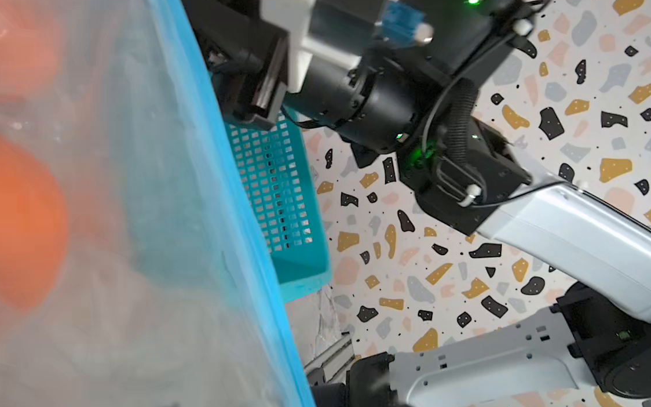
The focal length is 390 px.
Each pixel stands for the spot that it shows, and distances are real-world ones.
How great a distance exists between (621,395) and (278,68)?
0.406m

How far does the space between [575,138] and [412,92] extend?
631mm

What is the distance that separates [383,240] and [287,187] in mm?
346

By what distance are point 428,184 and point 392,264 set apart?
0.557 meters

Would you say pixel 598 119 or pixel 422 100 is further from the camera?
pixel 598 119

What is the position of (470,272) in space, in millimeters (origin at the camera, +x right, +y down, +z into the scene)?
(269, 123, 770)

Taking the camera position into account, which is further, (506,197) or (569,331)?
(569,331)

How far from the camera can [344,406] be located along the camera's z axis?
0.492 m

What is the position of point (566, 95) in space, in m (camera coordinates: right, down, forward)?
(0.429, -0.181, 0.751)

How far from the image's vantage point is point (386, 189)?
821mm

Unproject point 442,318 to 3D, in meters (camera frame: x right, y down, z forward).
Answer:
(0.221, 0.208, 0.780)

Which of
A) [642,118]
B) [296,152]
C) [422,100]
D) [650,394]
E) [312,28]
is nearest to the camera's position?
[312,28]

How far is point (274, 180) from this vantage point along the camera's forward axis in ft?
1.757

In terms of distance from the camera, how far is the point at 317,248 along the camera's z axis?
0.508 m

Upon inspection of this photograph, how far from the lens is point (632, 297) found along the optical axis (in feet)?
1.092

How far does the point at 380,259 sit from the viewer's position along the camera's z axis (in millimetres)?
815

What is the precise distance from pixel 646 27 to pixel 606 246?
0.623 m

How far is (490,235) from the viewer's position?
11.62 inches

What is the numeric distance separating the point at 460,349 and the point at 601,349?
5.10 inches

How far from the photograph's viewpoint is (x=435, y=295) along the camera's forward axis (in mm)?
785

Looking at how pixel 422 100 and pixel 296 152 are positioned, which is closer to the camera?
pixel 422 100

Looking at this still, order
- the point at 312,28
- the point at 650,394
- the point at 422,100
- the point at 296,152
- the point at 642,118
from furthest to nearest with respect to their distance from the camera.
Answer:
the point at 642,118 > the point at 296,152 > the point at 650,394 > the point at 422,100 > the point at 312,28

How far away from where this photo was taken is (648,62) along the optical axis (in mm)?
722
